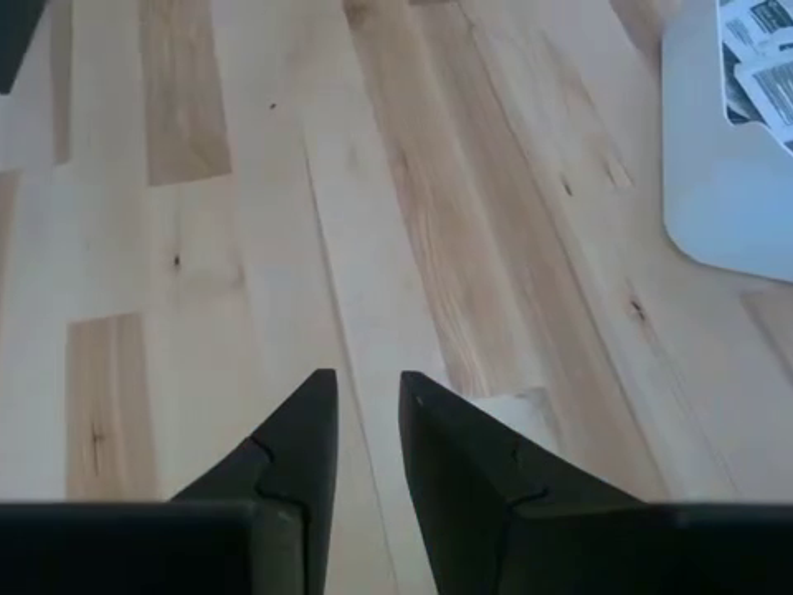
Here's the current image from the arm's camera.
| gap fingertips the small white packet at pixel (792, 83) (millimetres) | 331 |
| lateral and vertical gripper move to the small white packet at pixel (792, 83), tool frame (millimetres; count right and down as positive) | (243, -63) |
